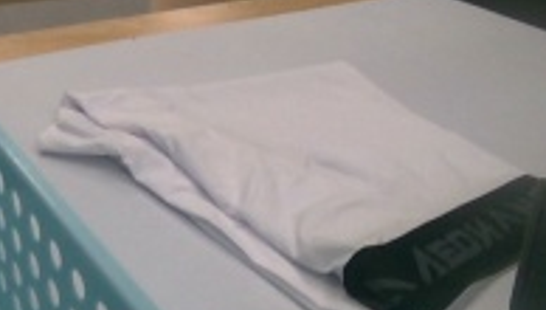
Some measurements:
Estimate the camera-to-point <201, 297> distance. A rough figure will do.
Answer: 27 centimetres
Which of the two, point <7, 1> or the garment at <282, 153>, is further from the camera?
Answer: point <7, 1>
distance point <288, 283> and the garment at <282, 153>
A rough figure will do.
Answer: 11 centimetres
